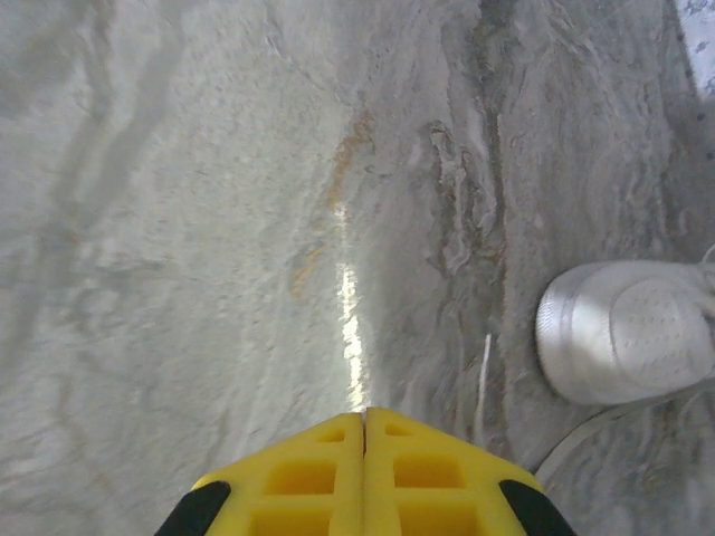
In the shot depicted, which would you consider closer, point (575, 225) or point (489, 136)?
point (489, 136)

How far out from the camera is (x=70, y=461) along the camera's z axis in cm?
15.5

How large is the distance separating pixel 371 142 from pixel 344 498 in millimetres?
225

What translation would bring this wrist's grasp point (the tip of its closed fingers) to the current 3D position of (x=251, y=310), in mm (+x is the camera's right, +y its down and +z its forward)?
(-50, -16, 107)

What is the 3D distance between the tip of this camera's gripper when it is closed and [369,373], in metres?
0.133

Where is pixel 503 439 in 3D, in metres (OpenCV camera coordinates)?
(0.087, 0.103, 0.261)

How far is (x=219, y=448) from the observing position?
181 mm

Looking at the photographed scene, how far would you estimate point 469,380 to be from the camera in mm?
258

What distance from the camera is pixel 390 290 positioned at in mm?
243

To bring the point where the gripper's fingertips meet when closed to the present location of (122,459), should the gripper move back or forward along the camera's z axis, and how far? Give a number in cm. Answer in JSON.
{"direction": "forward", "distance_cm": 7.0}

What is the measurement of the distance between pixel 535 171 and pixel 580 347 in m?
0.144

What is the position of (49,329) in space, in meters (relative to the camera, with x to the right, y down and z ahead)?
(-0.115, 0.023, 0.160)

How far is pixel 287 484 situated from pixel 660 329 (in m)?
0.275

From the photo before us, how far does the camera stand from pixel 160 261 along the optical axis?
18.5 cm

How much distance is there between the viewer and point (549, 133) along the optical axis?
1.169ft

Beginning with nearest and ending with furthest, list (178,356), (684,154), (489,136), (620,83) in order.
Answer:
1. (178,356)
2. (489,136)
3. (620,83)
4. (684,154)

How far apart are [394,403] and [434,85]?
0.691ft

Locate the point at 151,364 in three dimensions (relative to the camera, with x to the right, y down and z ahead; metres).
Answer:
(-0.084, 0.039, 0.175)

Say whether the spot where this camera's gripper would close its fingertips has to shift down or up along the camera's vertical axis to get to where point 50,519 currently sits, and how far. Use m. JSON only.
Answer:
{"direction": "down", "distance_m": 0.051}

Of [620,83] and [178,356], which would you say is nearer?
[178,356]

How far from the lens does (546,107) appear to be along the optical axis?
1.193ft

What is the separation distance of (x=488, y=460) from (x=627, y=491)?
0.324 m

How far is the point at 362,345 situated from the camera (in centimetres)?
22.6

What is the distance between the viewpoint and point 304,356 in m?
0.209

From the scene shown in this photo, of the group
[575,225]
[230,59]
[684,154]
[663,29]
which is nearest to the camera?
[230,59]

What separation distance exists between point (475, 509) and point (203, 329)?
15.4cm

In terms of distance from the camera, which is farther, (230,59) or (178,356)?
(230,59)
